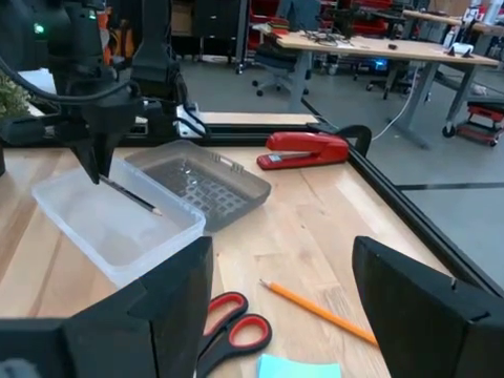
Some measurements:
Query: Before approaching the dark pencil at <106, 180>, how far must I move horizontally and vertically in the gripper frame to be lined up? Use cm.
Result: left: 19.8, down: 8.6
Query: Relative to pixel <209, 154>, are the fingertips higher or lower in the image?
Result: lower
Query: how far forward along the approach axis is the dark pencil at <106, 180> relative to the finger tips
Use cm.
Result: 32.3
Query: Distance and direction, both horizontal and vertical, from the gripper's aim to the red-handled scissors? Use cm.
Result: left: 3.7, down: 19.1
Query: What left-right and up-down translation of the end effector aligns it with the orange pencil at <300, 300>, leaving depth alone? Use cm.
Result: right: 4.6, down: 18.9
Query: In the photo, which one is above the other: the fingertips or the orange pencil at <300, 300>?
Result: the fingertips
